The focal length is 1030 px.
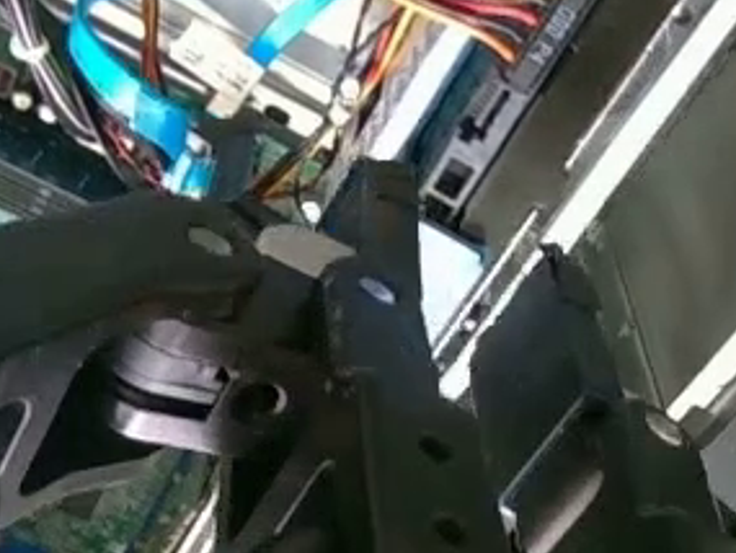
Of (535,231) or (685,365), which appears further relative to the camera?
(685,365)

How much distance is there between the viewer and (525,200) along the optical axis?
0.206 m

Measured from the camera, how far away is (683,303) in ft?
0.925

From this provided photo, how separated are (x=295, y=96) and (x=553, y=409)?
0.806 feet

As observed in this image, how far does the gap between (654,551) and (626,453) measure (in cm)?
1.8

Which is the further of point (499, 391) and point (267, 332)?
point (499, 391)

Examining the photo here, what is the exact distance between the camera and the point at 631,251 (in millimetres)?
330

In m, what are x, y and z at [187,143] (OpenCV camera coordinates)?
(-0.030, -0.022, 0.172)

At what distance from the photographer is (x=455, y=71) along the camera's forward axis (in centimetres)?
20.4

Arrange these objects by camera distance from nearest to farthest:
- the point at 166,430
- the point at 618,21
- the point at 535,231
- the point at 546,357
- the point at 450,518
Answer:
1. the point at 450,518
2. the point at 166,430
3. the point at 546,357
4. the point at 618,21
5. the point at 535,231

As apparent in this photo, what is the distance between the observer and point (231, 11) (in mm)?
344

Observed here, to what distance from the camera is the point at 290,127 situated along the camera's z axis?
0.356 meters

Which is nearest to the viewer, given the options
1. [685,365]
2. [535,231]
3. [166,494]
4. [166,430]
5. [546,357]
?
[166,430]

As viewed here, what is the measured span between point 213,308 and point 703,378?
13.2cm

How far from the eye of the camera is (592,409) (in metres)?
0.121

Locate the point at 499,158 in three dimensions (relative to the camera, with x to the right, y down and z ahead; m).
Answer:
(0.026, -0.023, 0.202)

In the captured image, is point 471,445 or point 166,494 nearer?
point 471,445

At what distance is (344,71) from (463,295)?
10.3 cm

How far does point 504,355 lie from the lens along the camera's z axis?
14.5cm

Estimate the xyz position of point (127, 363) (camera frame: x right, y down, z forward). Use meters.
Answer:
(-0.024, 0.009, 0.103)

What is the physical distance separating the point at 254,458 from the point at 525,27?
106mm

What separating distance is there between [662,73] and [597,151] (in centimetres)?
1.9

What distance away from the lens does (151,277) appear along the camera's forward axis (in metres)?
0.100
